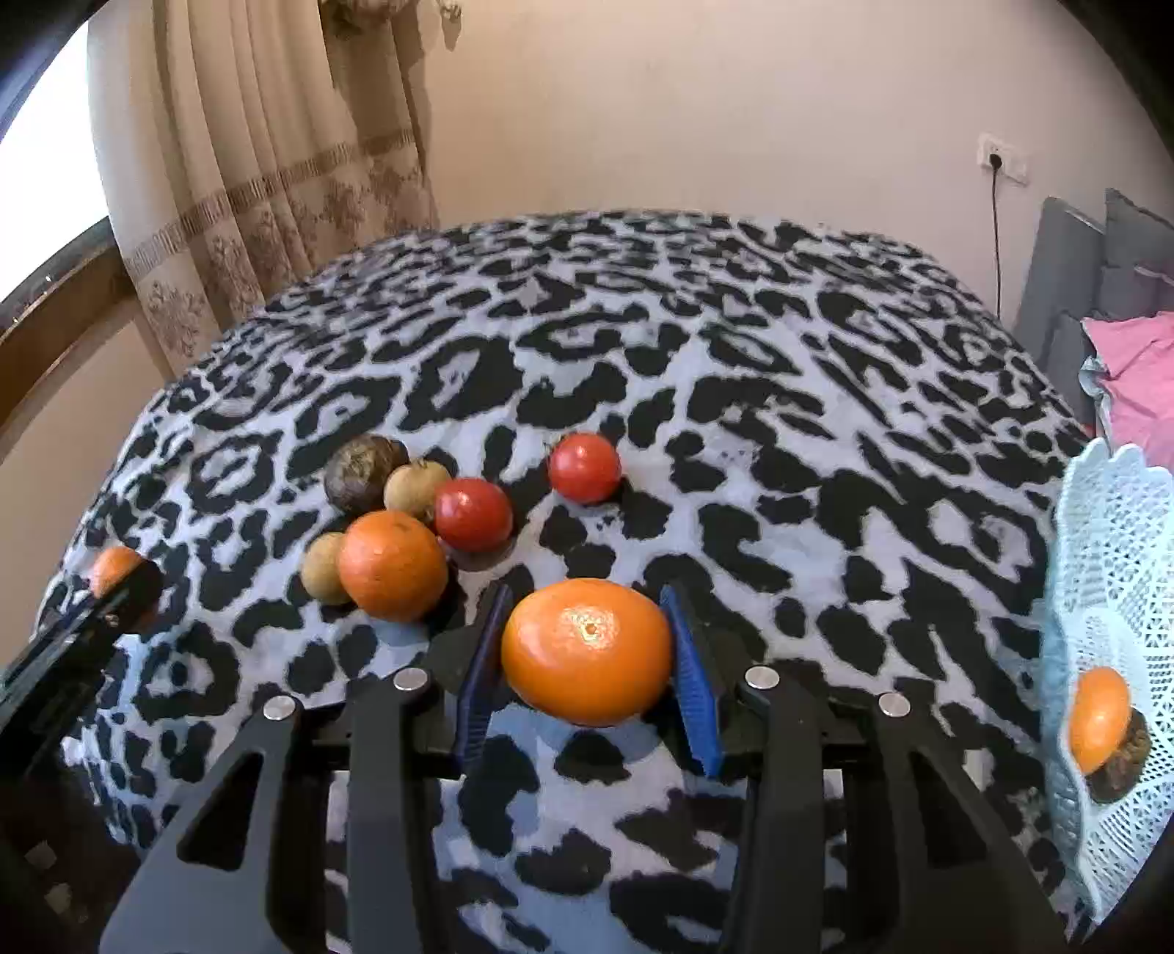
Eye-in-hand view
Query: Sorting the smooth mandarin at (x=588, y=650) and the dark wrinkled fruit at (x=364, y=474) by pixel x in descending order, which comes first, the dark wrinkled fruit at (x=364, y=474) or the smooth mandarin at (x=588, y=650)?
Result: the smooth mandarin
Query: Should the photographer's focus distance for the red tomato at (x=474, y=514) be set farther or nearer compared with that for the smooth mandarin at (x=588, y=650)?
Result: farther
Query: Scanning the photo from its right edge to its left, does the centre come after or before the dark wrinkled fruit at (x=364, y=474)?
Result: before
